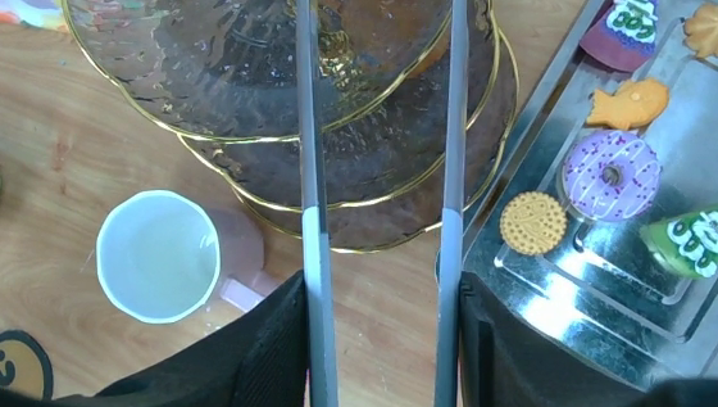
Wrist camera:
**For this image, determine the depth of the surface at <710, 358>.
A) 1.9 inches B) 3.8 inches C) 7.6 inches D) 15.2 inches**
D

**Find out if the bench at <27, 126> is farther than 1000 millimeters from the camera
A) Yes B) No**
B

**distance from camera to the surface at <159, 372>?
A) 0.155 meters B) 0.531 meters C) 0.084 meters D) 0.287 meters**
C

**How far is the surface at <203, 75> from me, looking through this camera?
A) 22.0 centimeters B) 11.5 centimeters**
A

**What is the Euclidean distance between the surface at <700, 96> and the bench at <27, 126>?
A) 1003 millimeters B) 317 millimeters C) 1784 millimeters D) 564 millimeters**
D

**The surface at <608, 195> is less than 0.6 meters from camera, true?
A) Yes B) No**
A

